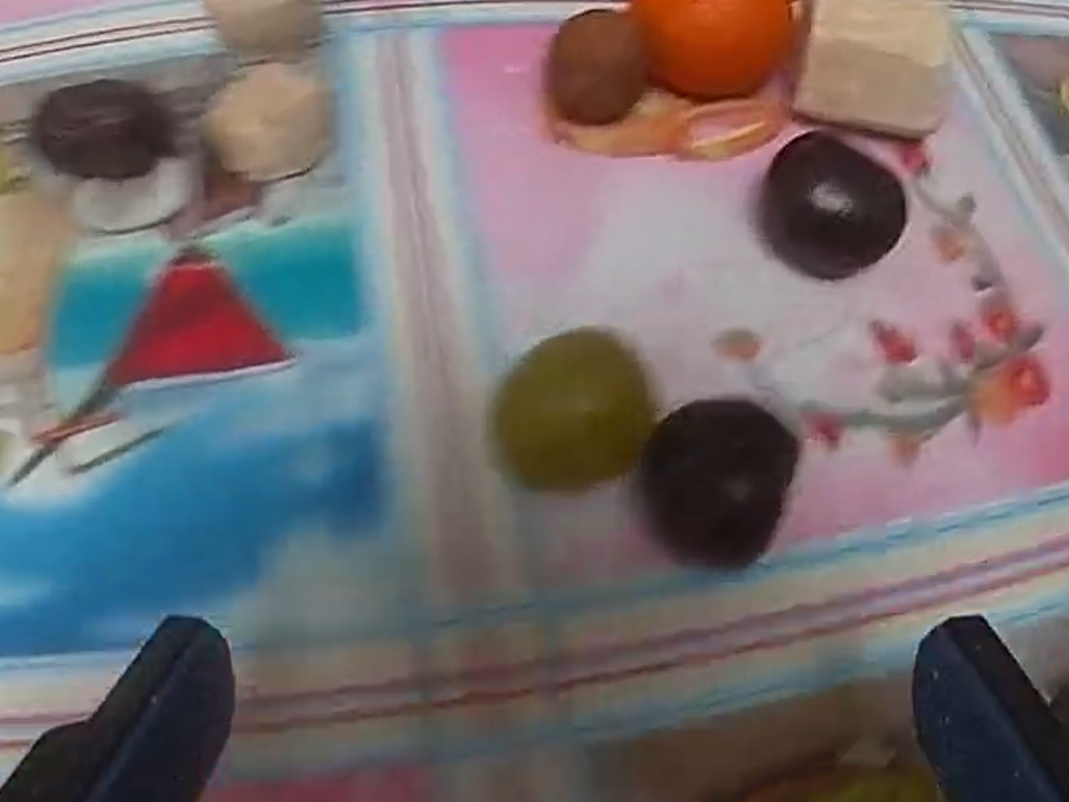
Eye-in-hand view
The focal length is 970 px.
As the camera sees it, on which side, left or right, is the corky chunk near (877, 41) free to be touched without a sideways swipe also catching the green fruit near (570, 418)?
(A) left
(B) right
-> B
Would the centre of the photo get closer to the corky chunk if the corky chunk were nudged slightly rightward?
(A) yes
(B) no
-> B
